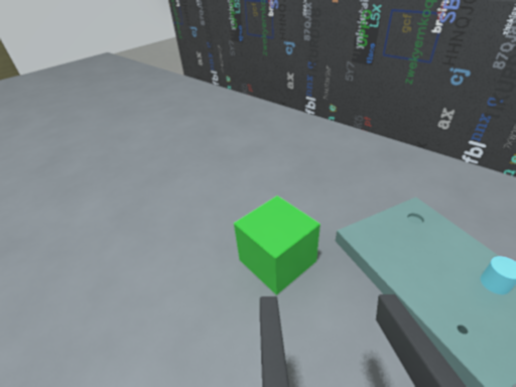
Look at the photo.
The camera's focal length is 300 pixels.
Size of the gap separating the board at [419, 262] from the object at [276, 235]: 3 cm
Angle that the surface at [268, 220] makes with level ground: 0°
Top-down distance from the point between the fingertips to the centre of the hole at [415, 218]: 17 cm
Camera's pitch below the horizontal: 40°
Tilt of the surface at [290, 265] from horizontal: 90°
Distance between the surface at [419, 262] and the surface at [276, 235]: 12 cm
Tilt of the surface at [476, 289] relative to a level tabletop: 0°
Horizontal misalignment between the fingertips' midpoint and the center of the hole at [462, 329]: 10 cm
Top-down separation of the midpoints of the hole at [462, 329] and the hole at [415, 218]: 11 cm
